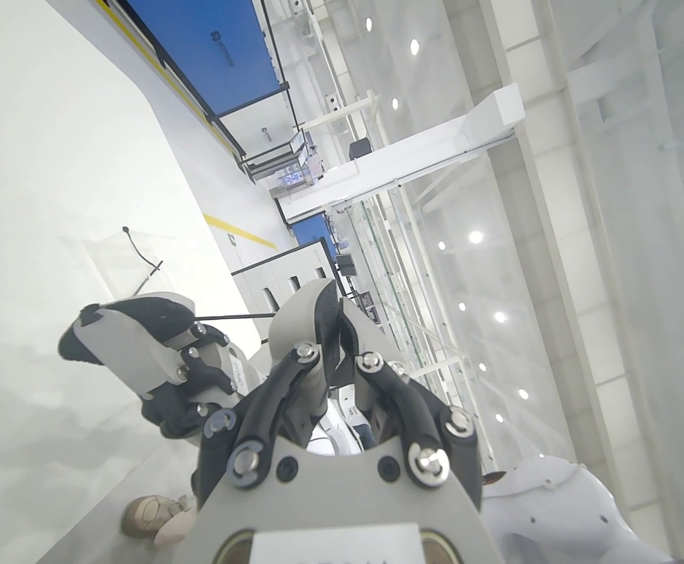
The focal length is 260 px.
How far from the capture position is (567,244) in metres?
2.041

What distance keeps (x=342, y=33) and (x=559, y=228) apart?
409.2 cm

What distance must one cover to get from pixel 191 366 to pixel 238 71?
2893mm

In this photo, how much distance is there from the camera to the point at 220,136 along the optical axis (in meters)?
2.623

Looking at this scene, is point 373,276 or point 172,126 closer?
point 172,126

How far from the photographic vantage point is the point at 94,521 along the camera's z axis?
0.166 m

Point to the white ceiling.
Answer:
(589, 159)

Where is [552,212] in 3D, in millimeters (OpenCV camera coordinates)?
(1794, -728, 2010)

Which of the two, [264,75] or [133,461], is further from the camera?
[264,75]

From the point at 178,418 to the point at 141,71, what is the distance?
7.654 feet

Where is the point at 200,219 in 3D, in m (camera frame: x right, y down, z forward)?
(-0.289, -0.164, 0.494)

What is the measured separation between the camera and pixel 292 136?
3190 millimetres

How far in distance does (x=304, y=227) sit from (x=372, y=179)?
182.7 cm

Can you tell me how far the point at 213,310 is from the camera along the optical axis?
0.420 m

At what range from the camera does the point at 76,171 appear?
0.264 meters

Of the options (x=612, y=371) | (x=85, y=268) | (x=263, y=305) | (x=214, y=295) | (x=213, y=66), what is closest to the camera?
(x=85, y=268)

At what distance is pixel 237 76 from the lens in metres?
2.104

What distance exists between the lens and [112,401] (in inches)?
8.34
